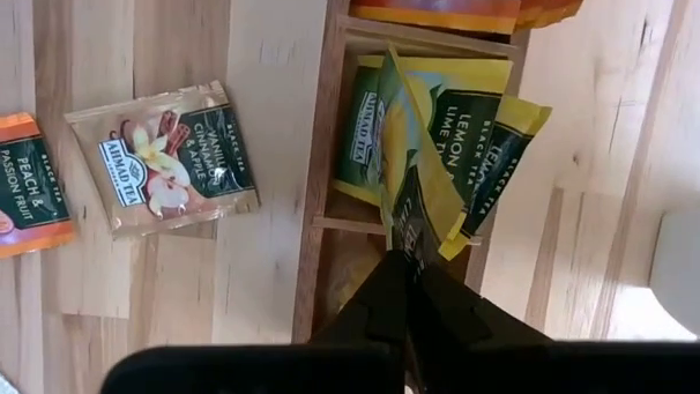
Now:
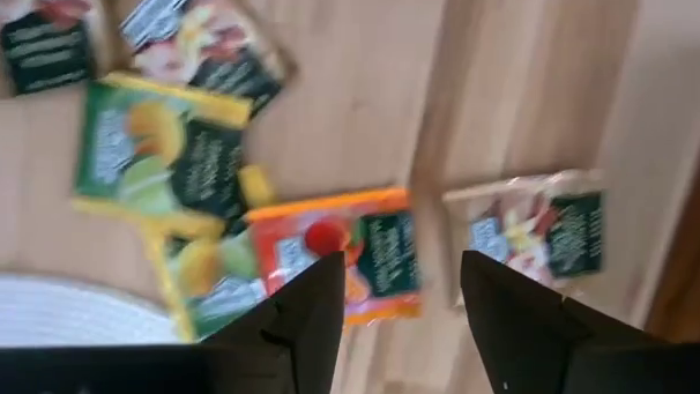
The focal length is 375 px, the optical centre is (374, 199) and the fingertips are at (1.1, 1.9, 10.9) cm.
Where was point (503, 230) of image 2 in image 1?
[136, 149]
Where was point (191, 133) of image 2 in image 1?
out of view
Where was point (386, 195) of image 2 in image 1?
[12, 122]
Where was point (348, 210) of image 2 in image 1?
out of view
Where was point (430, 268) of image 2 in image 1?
[80, 194]
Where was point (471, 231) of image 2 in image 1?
[102, 152]
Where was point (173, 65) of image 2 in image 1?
out of view
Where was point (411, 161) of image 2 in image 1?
[34, 87]
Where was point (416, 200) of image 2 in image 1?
[49, 125]
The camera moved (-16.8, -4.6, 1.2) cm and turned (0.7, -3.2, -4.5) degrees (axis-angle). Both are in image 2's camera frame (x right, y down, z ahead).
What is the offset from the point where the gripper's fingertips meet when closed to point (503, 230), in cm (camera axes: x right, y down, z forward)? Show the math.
In image 1: (136, 149)
Lens distortion: small
Corrected for the turn = (136, 149) rotated by (-0.7, 3.2, 4.5) degrees = (169, 138)
Disparity in x = 169 - 503 = -334 px
Pixels from centre = 169 - 374 = -205 px
Depth = (focal length · move right - pixels from centre · move ahead) / disparity = (375 · (-16.8) - (-205) · 1.2) / (-334) = (-6300 - (-246)) / (-334) = -6054 / (-334) = 18.1 cm
Right of the camera = (x - centre x) · depth / focal length = (503 - 374) · 18.1 / 375 = 6.2 cm
Down from the camera = (y - centre y) · depth / focal length = (230 - 199) · 18.1 / 375 = 1.5 cm
Offset = (right, down, depth) - fingertips = (6.2, 1.5, 18.1) - (1.1, 1.9, 10.9) = (5.1, -0.4, 7.2) cm
Between the fingers? no
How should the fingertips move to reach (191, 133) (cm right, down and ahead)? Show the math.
In image 1: out of view, so can't triangulate
Estimated depth ≈ 16.4 cm
Right of the camera = (x - centre x) · depth / focal length = (191 - 374) · 16.4 / 375 = -8.0 cm
Down from the camera = (y - centre y) · depth / focal length = (133 - 199) · 16.4 / 375 = -2.9 cm
Offset = (right, down, depth) - fingertips = (-8.0, -2.9, 16.4) - (1.1, 1.9, 10.9) = (-9.1, -4.8, 5.5) cm
Between the fingers? no
